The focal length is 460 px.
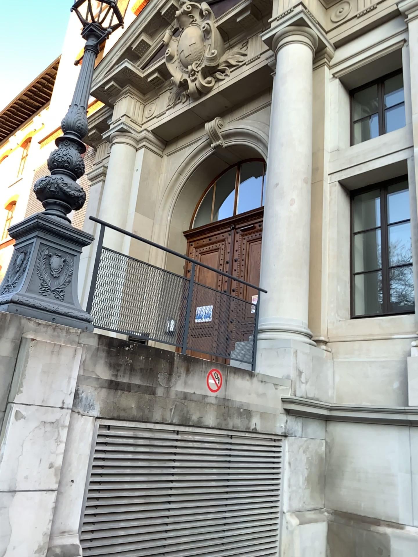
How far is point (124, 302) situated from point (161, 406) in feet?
3.05

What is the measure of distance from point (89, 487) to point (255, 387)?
6.06 feet

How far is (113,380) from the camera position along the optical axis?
3238mm

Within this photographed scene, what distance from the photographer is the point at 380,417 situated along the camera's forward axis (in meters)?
4.71

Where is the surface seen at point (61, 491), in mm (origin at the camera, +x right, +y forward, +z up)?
(-896, 2816, -1334)

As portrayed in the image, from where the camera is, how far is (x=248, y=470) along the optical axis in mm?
4168

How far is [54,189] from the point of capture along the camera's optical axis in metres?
3.54

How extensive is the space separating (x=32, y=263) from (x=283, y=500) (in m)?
3.22

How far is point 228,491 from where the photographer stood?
396cm

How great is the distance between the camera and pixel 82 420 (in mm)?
3025

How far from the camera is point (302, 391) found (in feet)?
16.4

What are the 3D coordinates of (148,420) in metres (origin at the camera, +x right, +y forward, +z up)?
(-0.45, 3.44, -1.10)

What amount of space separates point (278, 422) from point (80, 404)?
88.6 inches

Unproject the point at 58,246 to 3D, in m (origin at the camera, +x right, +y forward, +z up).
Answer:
(-1.08, 3.36, 0.19)

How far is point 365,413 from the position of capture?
15.7ft

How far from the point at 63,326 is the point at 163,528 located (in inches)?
67.1

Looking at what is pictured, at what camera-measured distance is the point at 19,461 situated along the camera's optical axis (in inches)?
103

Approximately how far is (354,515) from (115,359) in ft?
10.1
